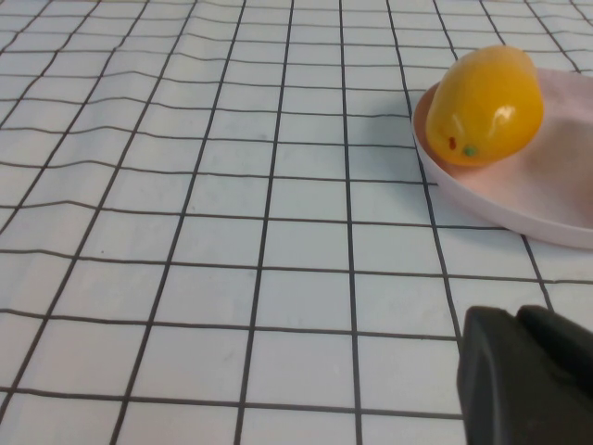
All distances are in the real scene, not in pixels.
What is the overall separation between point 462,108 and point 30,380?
251 millimetres

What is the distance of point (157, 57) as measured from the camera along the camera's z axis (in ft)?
1.485

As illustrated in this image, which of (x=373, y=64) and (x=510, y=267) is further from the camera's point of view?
(x=373, y=64)

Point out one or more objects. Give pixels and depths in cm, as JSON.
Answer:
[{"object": "pink plate", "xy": [528, 198], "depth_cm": 32.4}]

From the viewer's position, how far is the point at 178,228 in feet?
1.004

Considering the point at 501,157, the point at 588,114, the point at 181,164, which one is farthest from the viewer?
the point at 588,114

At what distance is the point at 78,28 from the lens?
492 mm

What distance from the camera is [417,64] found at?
450 millimetres

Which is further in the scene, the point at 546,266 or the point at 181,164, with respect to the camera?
the point at 181,164

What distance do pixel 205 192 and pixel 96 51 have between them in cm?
21.0

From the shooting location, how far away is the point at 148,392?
9.18 inches

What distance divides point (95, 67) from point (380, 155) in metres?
0.239

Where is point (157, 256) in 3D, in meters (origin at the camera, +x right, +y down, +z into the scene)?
(-0.070, 0.014, 0.290)

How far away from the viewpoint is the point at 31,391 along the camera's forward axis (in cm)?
23.3

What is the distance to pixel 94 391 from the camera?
233 millimetres

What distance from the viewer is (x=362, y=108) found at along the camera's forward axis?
400 mm

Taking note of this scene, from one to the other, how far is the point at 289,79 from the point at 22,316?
0.260 metres

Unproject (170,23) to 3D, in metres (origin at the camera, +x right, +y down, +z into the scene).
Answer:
(-0.109, -0.184, 0.501)
